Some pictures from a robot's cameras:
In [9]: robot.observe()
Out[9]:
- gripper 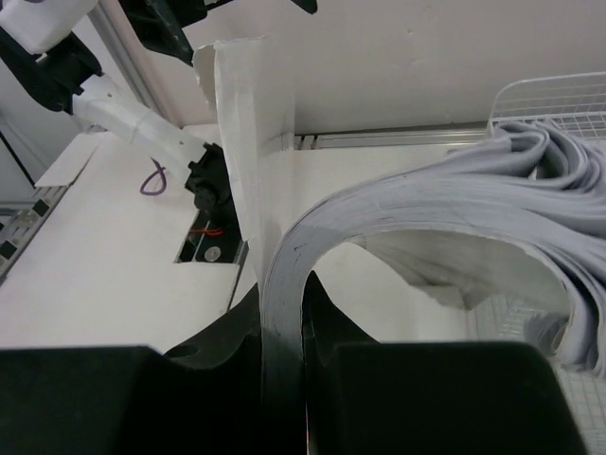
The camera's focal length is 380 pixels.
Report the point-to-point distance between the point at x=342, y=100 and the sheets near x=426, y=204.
approx. 785 millimetres
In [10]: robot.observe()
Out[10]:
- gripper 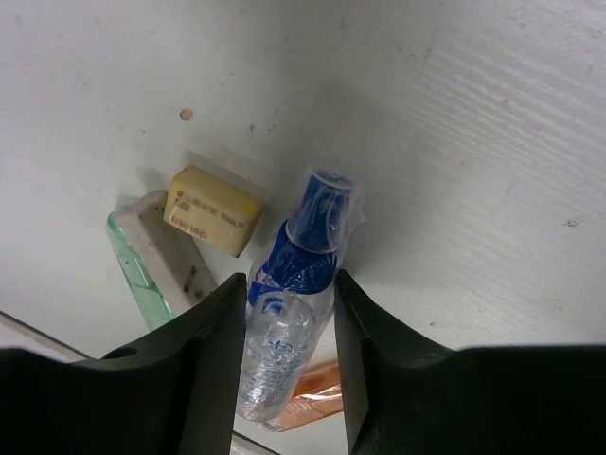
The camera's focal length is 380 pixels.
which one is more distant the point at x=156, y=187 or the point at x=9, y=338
the point at x=9, y=338
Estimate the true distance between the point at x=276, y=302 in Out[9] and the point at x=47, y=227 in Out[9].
approx. 891 millimetres
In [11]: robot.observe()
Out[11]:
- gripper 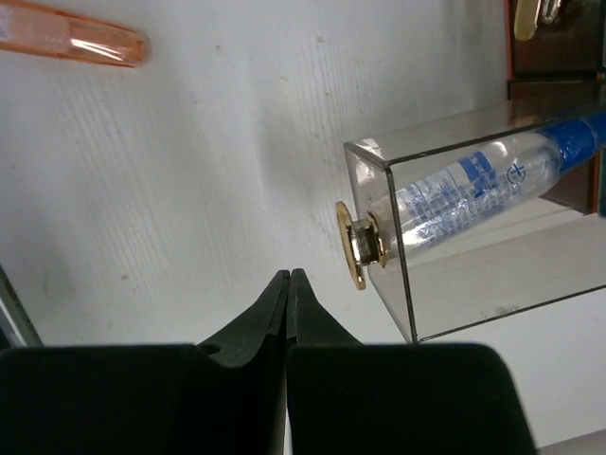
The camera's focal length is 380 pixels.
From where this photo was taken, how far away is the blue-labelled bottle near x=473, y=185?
approx. 163 millimetres
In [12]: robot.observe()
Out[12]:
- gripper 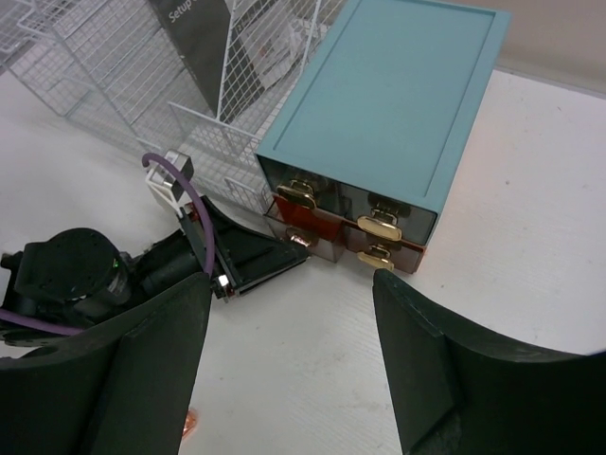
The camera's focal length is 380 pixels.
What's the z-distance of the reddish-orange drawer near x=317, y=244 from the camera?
approx. 411 millimetres
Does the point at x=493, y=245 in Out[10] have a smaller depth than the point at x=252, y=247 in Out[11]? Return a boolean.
true
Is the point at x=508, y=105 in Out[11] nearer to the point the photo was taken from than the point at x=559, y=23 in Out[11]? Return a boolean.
false
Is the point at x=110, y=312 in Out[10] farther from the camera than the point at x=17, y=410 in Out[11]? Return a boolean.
true
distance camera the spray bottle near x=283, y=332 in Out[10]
approx. 138 millimetres
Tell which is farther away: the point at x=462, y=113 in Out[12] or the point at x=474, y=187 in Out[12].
the point at x=474, y=187 in Out[12]
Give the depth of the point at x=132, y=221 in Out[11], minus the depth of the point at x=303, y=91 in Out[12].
-91 millimetres
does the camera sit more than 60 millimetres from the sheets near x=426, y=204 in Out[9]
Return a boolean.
true
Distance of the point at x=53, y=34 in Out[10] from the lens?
approx. 125 millimetres
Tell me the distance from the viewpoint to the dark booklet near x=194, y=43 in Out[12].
approx. 433 millimetres
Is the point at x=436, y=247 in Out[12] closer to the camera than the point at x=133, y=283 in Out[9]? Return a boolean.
true
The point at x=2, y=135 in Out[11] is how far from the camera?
approx. 224 millimetres
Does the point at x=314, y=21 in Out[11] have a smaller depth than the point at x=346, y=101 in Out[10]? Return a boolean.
false
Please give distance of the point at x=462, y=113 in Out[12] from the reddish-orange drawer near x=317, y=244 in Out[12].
approx. 191 millimetres
